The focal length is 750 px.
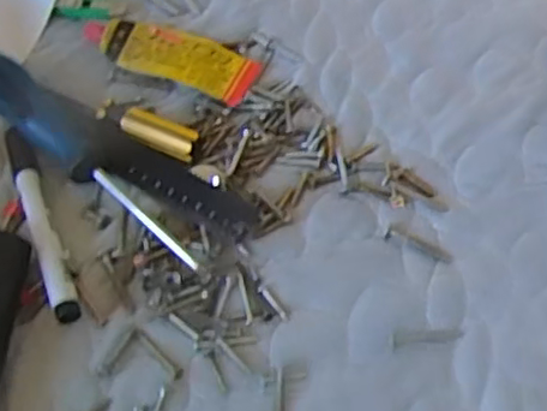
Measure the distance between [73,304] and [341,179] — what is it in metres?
0.168

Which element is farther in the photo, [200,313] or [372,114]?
[372,114]

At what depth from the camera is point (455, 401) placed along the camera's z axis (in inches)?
15.04

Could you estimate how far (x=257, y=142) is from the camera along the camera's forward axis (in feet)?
1.512

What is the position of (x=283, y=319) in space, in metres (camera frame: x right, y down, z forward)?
(0.006, 0.062, 0.406)

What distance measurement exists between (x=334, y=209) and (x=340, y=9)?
152 mm

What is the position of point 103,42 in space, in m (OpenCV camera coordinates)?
(-0.108, -0.104, 0.482)

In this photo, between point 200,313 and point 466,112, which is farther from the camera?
point 466,112

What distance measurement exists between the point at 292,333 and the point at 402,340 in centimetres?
5.9

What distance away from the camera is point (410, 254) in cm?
41.7

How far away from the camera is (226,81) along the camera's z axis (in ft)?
1.556

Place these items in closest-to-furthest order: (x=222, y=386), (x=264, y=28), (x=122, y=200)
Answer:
(x=222, y=386) < (x=122, y=200) < (x=264, y=28)

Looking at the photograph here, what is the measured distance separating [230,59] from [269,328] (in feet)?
0.591

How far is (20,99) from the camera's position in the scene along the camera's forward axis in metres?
0.450

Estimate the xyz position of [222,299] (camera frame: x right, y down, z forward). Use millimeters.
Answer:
(-28, 52, 411)

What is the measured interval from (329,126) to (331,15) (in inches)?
3.55

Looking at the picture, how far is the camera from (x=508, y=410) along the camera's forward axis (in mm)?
376

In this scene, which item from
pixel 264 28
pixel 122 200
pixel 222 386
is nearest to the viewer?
pixel 222 386

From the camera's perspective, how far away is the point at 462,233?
426mm

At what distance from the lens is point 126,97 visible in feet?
1.571

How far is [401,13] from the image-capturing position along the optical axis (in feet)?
1.653

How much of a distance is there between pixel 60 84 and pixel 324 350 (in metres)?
0.239
